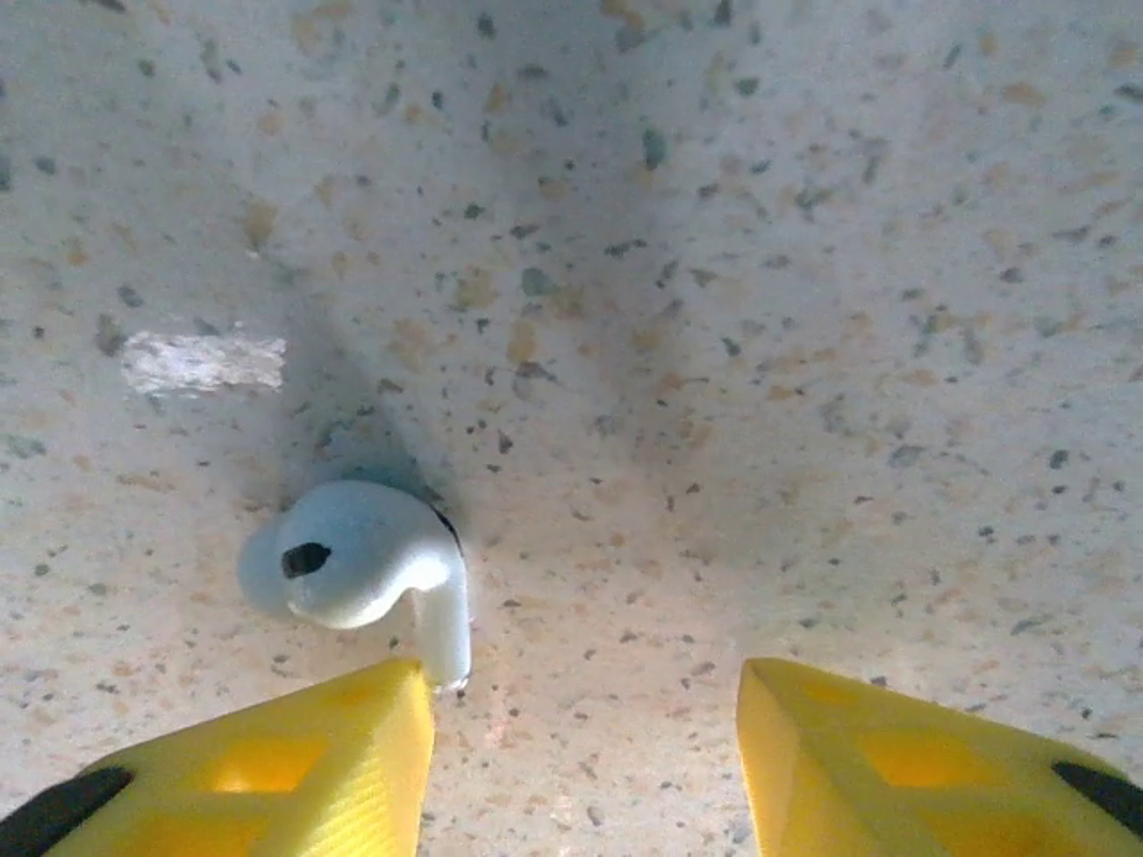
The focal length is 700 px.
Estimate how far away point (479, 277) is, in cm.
6.6
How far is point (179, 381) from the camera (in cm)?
7.1
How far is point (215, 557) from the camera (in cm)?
8.4
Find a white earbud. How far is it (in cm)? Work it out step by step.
Location: (359, 559)
Edge pixels: (348, 629), (408, 493)
Apparent size = sqrt((408 - 348)**2 + (629 - 493)**2) = 149 px
Physical size ~ 1.5 cm
Distance = focal length * physical size / apparent size = 700 * 1.5 / 149 = 7.0 cm
